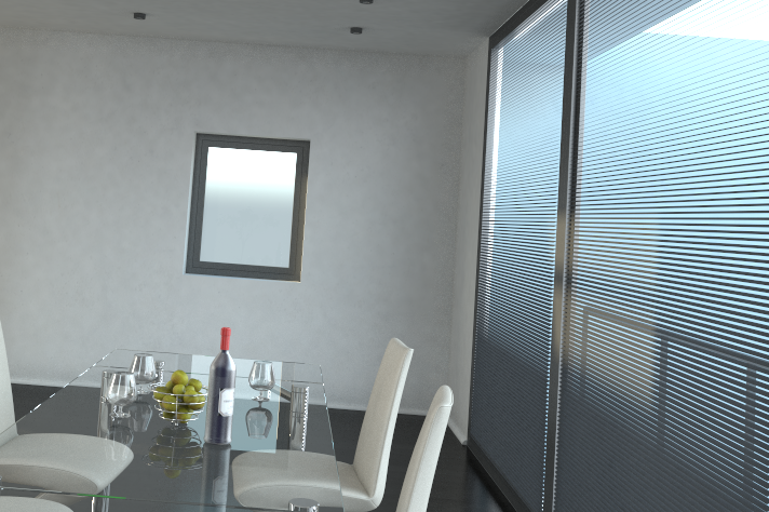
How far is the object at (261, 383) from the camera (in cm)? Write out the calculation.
Edges: (258, 360), (263, 401)
Actual span ≈ 15.0 cm
Span in pixels = √((263 - 258)² + (401 - 360)²) = 41 px
Focal length ≈ 960 px
Depth = focal length · actual span / span in pixels = 960 · 15.0 / 41 = 351.2 cm
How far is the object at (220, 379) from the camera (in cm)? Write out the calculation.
Edges: (226, 327), (217, 444)
Actual span ≈ 34.0 cm
Span in pixels = √((226 - 217)² + (444 - 327)²) = 117 px
Depth = focal length · actual span / span in pixels = 960 · 34.0 / 117 = 279.0 cm
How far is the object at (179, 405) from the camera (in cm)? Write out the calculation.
Edges: (153, 397), (206, 397)
Actual span ≈ 16.1 cm
Span in pixels = 206 - 153 = 53 px
Depth = focal length · actual span / span in pixels = 960 · 16.1 / 53 = 291.6 cm
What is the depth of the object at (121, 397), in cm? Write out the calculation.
Edges: (119, 370), (119, 418)
Actual span ≈ 15.2 cm
Span in pixels = 418 - 370 = 48 px
Depth = focal length · actual span / span in pixels = 960 · 15.2 / 48 = 304.0 cm
